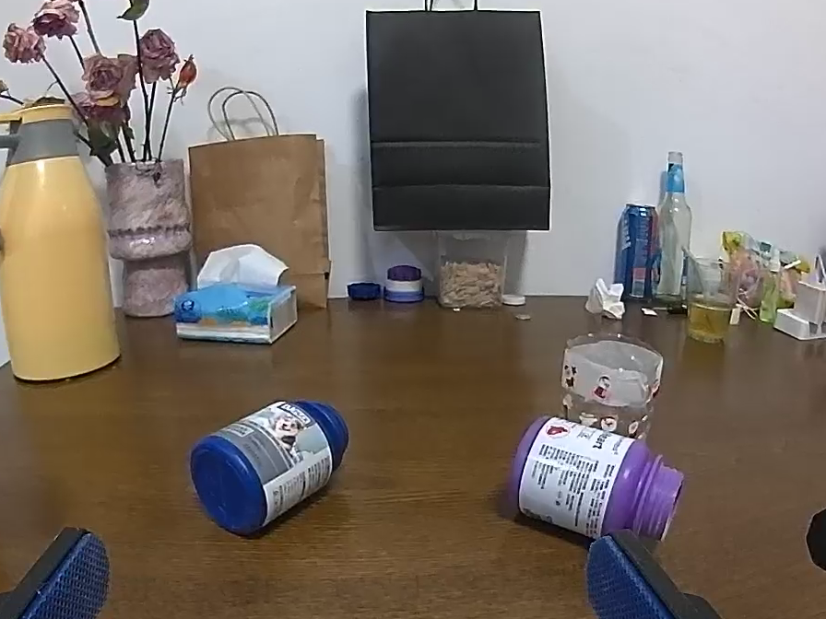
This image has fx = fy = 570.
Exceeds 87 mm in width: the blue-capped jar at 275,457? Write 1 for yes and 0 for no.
0
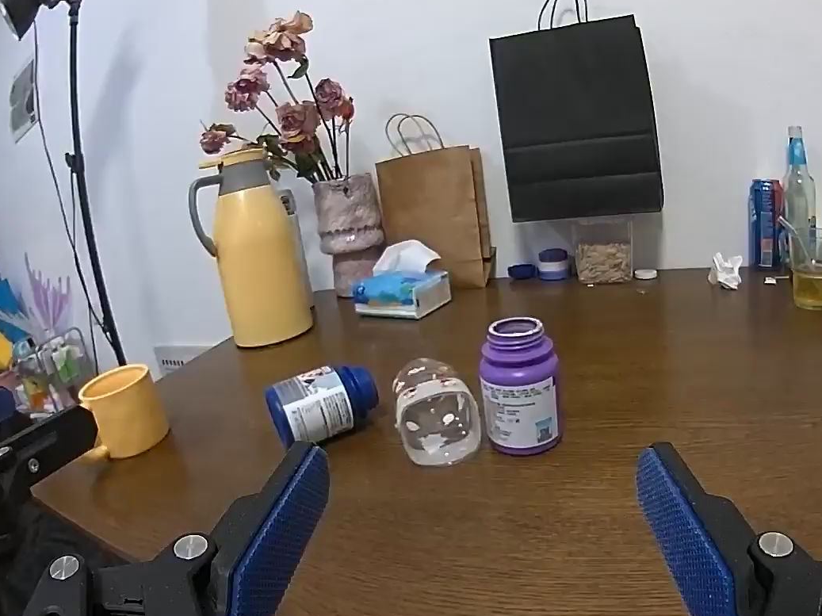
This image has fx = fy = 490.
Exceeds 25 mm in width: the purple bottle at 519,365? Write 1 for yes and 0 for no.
1
